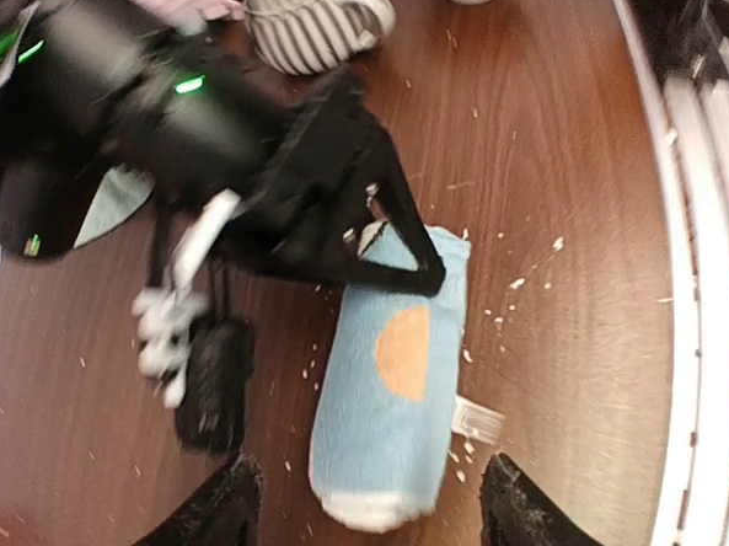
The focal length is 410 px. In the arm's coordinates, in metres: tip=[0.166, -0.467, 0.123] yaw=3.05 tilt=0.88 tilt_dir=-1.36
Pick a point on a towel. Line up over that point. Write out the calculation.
Towel: pixel (381, 434)
Where the gripper would land: (434, 455)
Gap right in the picture: about -0.018 m
Gap up in the picture: about 0.009 m
Picture right, in the arm's axes = (cos(yaw), sin(yaw)) = (cos(3.05), sin(3.05)) = (-0.996, 0.091)
Picture up, in the arm's axes = (-sin(yaw), cos(yaw)) = (-0.091, -0.996)
Move = gap right * picture right + gap up * picture up = -0.018 * (-0.996, 0.091) + 0.009 * (-0.091, -0.996) = (0.017, -0.011) m
Goal = tip + move = (0.166, -0.467) + (0.017, -0.011) = (0.183, -0.478) m
Distance to move = sqrt(0.017^2 + (-0.011)^2) = 0.02025 m
Lined up before the move (within 0.02 m)? 0.02025 >= 0.02, so no
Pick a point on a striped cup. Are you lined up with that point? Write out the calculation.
Striped cup: pixel (312, 14)
Where the gripper would land: (434, 455)
Gap right in the picture: about -0.056 m
Gap up in the picture: about 0.272 m
Picture right, in the arm's axes = (cos(yaw), sin(yaw)) = (cos(3.05), sin(3.05)) = (-0.996, 0.091)
Picture up, in the arm's axes = (-sin(yaw), cos(yaw)) = (-0.091, -0.996)
Move = gap right * picture right + gap up * picture up = -0.056 * (-0.996, 0.091) + 0.272 * (-0.091, -0.996) = (0.031, -0.276) m
Goal = tip + move = (0.166, -0.467) + (0.031, -0.276) = (0.197, -0.743) m
Distance to move = sqrt(0.031^2 + (-0.276)^2) = 0.278 m
Lined up (within 0.02 m)? 0.278 >= 0.02, so no
